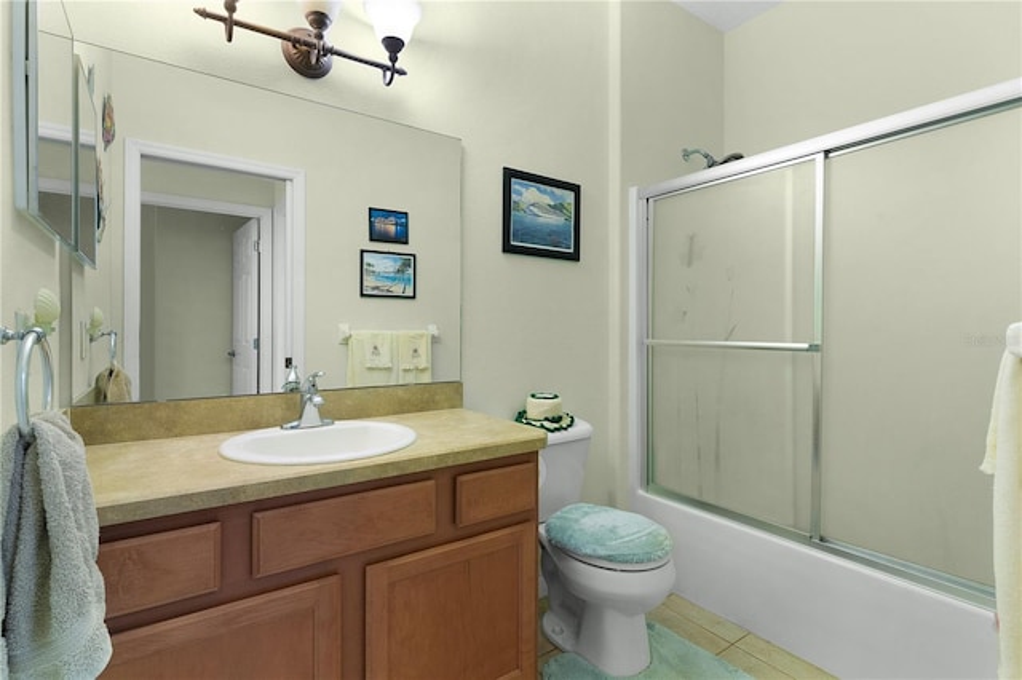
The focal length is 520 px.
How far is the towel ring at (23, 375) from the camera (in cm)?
62.9
